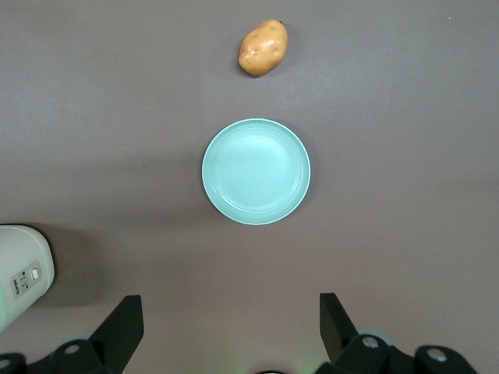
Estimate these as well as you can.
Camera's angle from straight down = 13°
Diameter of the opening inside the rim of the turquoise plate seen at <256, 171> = 18.3 cm
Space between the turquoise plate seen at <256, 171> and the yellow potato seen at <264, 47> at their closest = 7.4 cm
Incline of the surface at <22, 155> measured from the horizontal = 0°
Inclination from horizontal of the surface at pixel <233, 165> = 2°
